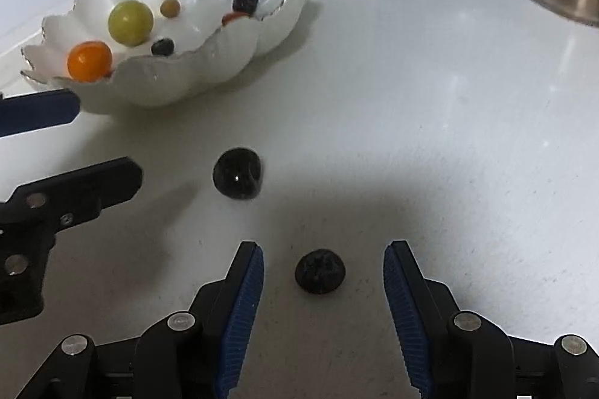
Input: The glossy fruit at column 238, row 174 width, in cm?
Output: 2.8 centimetres.
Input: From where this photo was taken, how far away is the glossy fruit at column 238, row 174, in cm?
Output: 19.4 centimetres.
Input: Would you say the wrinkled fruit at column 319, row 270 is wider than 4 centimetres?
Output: No.
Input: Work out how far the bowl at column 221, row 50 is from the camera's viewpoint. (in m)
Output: 0.221 metres.
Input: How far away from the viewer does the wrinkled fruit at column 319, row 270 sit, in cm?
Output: 15.9 centimetres.
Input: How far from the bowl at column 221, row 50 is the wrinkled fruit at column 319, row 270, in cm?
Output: 14.5 centimetres.
